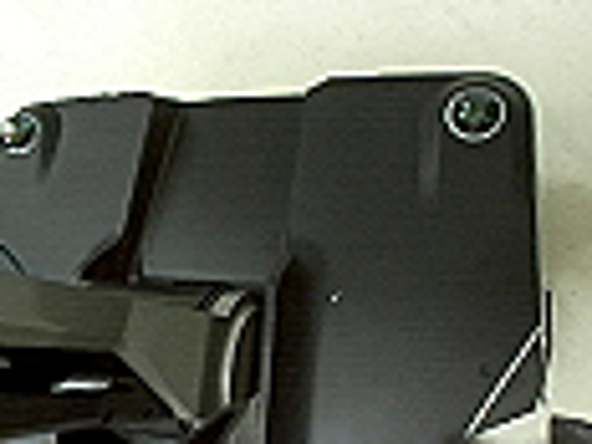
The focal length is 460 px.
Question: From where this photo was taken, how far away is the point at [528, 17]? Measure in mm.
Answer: 713

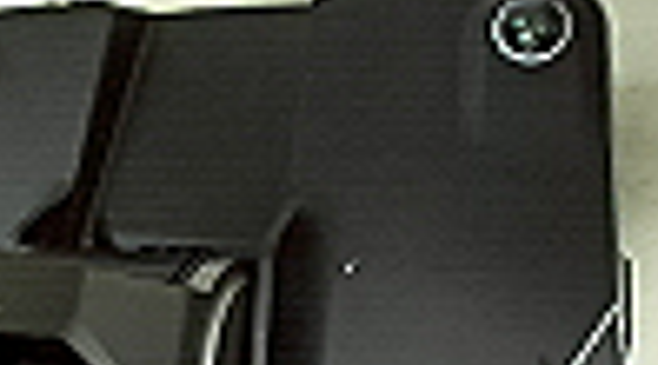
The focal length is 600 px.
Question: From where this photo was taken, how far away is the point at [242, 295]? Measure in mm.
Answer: 389

